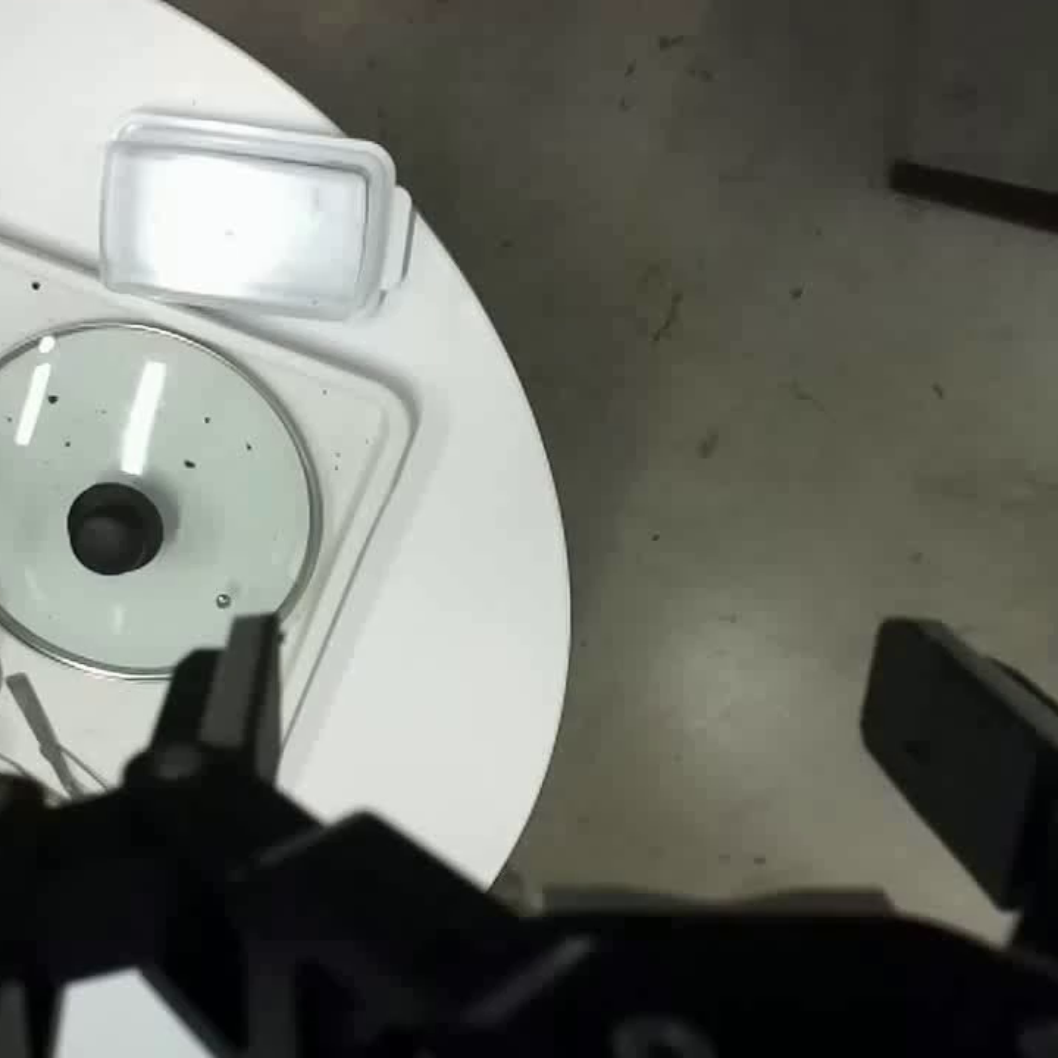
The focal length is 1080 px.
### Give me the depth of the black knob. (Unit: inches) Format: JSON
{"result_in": 25.2}

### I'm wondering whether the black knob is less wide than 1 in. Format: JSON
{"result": false}

